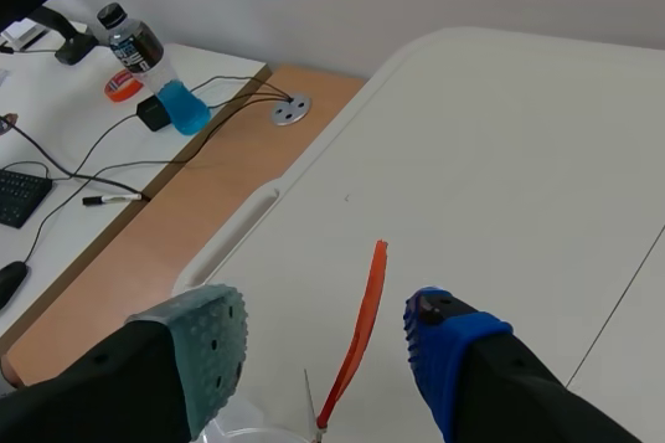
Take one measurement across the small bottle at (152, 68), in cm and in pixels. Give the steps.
Real size ~ 6.0 cm
Endpoints: (138, 79), (167, 57)
Size in the image = sqrt((167 - 138)**2 + (79 - 57)**2) = 36 px
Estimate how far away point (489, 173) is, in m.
0.348
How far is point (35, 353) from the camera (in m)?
0.730
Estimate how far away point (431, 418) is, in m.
0.275
